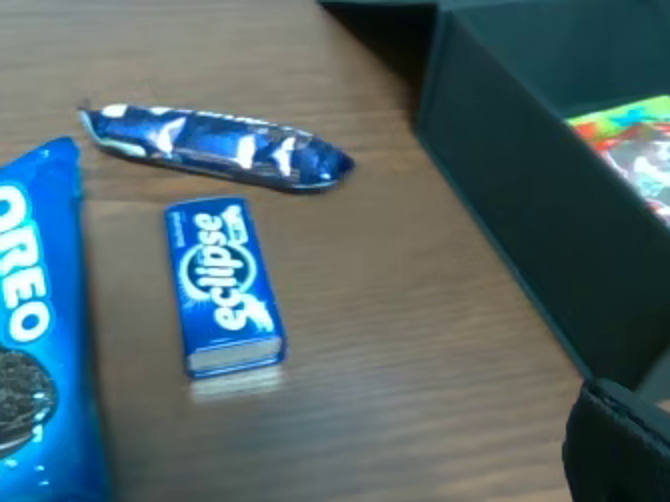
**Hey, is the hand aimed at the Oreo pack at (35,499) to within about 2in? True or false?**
false

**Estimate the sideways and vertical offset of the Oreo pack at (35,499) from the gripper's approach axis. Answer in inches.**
left: 2.6 / down: 3.6

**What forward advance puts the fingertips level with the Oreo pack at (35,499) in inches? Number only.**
2.2

